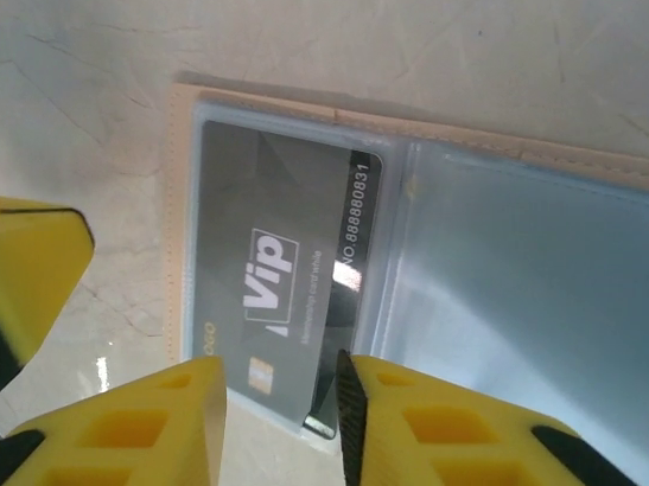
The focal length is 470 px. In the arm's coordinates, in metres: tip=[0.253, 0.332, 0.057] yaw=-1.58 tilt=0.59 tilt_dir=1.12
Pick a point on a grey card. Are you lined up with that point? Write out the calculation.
Grey card: at (281, 238)
Going straight down, the gripper lands at: (354, 309)
Gap right in the picture: about -0.022 m
Gap up in the picture: about 0.017 m
Picture right, in the arm's axes = (cos(yaw), sin(yaw)) = (cos(-1.58), sin(-1.58)) = (-0.009, -1.000)
Picture up, in the arm's axes = (-sin(yaw), cos(yaw)) = (1.000, -0.009)
Move = gap right * picture right + gap up * picture up = -0.022 * (-0.009, -1.000) + 0.017 * (1.000, -0.009) = (0.017, 0.022) m
New position = tip + move = (0.253, 0.332) + (0.017, 0.022) = (0.270, 0.354) m
Distance to move = sqrt(0.017^2 + 0.022^2) = 0.028 m
Lined up (within 0.02 m)? 0.028 >= 0.02, so no
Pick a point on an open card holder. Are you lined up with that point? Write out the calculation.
Open card holder: at (530, 262)
Going straight down, the gripper lands at: (354, 309)
Gap right in the picture: about 0.040 m
Gap up in the picture: about 0.020 m
Picture right, in the arm's axes = (cos(yaw), sin(yaw)) = (cos(-1.58), sin(-1.58)) = (-0.009, -1.000)
Picture up, in the arm's axes = (-sin(yaw), cos(yaw)) = (1.000, -0.009)
Move = gap right * picture right + gap up * picture up = 0.040 * (-0.009, -1.000) + 0.020 * (1.000, -0.009) = (0.020, -0.040) m
New position = tip + move = (0.253, 0.332) + (0.020, -0.040) = (0.273, 0.292) m
Distance to move = sqrt(0.020^2 + (-0.040)^2) = 0.045 m
Lined up (within 0.02 m)? 0.045 >= 0.02, so no
